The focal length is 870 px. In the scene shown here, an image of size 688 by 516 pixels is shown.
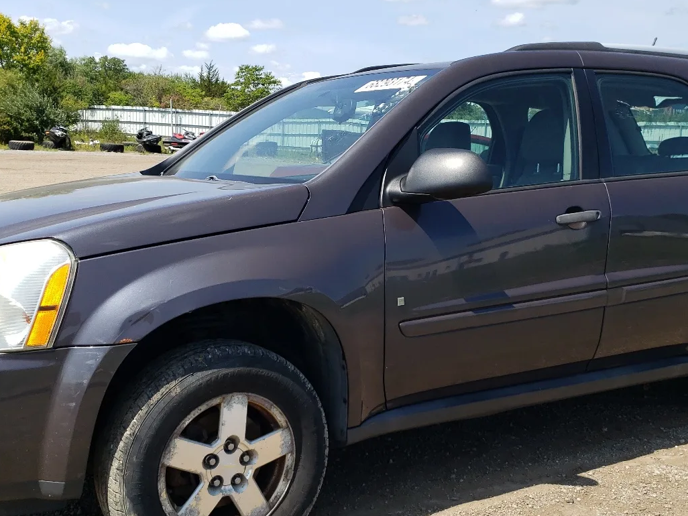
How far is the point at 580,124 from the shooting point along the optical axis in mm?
3810

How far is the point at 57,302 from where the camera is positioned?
2.61m

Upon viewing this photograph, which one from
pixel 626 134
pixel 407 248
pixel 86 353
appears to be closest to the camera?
pixel 86 353

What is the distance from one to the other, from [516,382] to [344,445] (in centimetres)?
83

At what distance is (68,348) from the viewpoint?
8.54 feet

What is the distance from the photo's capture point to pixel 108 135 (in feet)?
159

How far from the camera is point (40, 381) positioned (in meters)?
2.59

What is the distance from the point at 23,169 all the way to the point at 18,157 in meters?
7.15

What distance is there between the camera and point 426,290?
10.6ft

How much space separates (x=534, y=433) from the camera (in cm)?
433

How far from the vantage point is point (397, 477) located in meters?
3.76

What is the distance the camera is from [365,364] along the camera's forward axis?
10.3ft

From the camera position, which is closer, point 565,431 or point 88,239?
point 88,239

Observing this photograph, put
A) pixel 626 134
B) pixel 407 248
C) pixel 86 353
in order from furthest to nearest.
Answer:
pixel 626 134 > pixel 407 248 > pixel 86 353

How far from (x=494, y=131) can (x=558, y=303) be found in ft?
2.53

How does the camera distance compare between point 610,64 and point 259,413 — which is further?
point 610,64

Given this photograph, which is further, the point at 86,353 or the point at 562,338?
the point at 562,338

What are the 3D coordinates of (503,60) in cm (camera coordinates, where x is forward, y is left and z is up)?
(372, -68, 84)

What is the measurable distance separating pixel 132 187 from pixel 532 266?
5.35ft

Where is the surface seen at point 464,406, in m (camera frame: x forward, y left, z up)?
(3.44, -0.48, -0.59)

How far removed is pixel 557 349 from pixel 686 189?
1.02 meters

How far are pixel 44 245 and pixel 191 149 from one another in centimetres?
174

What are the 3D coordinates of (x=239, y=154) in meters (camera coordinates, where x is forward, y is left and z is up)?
(3.89, 0.47, 0.46)
